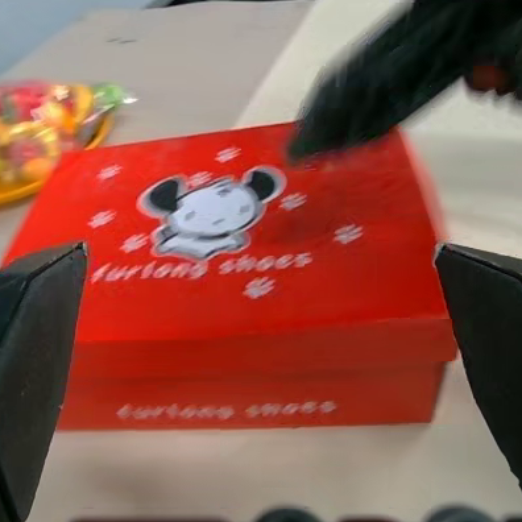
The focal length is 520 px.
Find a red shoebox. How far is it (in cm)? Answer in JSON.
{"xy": [262, 293], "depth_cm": 20.3}
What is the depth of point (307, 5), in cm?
66.3
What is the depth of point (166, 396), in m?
0.231
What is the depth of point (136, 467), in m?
0.246
